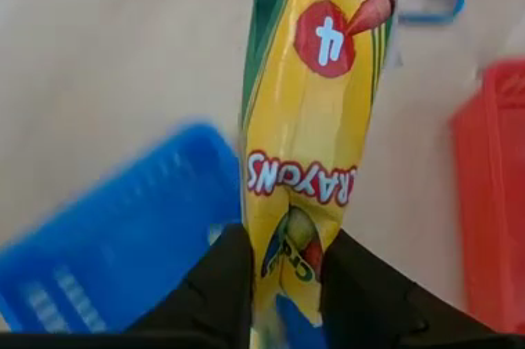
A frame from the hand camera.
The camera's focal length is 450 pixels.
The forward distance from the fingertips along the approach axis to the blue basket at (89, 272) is 94 mm.
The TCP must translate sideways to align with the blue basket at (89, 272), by 84 mm left.
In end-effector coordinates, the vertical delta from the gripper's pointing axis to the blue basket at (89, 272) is 70 mm down.
